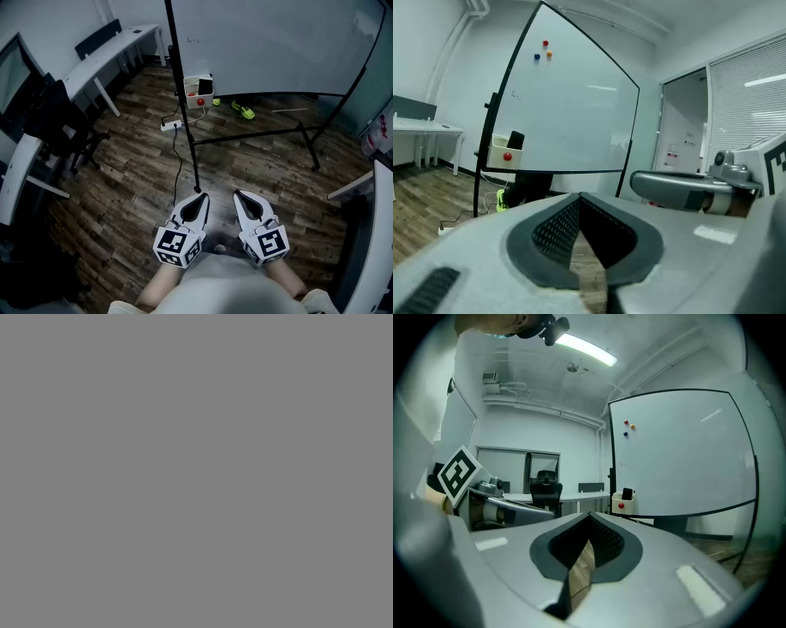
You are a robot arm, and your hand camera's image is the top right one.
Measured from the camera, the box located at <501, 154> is 39.9 centimeters away.
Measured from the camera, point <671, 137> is 221.2 centimeters away.
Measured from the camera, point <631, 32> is 176.0 centimeters away.
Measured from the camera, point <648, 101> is 202.2 centimeters away.
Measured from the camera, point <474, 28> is 100.0 centimeters away.
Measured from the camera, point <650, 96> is 202.0 centimeters away.
